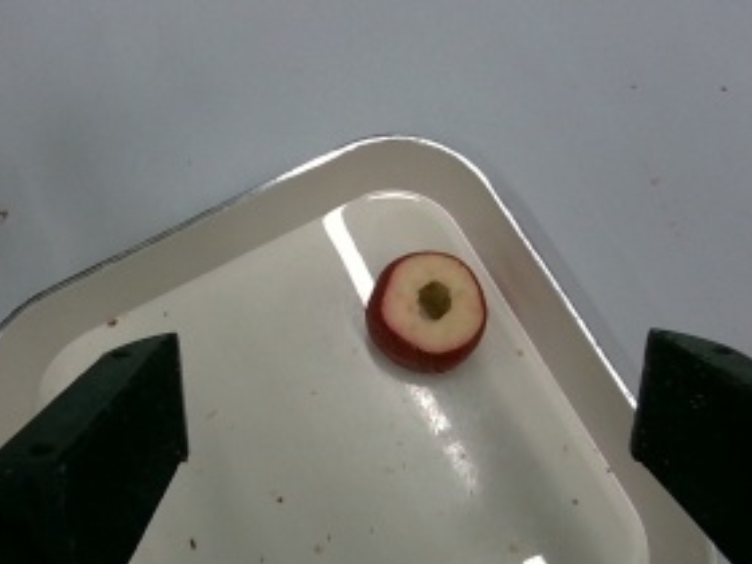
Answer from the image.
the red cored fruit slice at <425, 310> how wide 28 mm
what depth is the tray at 151 mm
